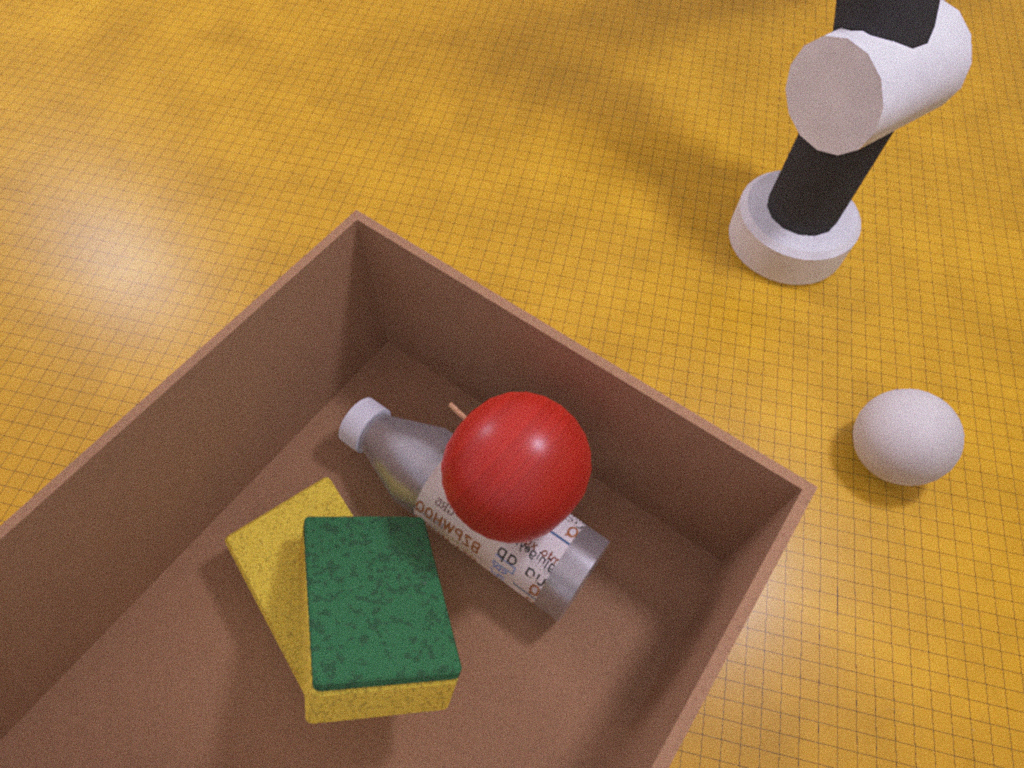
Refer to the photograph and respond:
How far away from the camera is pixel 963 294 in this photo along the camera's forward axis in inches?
19.45

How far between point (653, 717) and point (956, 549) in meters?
0.229

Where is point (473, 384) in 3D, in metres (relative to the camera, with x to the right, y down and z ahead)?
(-0.024, 0.000, 0.426)

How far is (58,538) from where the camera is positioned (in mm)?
301

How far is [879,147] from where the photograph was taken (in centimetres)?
40.9

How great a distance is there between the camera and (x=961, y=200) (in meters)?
0.539

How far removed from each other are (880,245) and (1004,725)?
322 mm

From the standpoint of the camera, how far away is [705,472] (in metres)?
0.331

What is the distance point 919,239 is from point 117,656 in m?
0.592

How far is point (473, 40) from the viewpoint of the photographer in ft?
2.042

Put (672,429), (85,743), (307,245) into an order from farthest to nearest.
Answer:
(307,245), (85,743), (672,429)

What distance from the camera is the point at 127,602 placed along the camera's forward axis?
0.371m

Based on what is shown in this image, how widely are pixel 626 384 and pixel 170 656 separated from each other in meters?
0.276

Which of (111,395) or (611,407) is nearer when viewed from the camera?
(611,407)

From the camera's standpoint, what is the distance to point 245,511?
15.83 inches

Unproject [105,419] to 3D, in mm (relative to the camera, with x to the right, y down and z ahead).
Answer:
(-254, 22, 432)

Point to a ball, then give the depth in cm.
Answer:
(908, 437), 38.1 cm

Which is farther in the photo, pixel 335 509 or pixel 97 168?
pixel 97 168
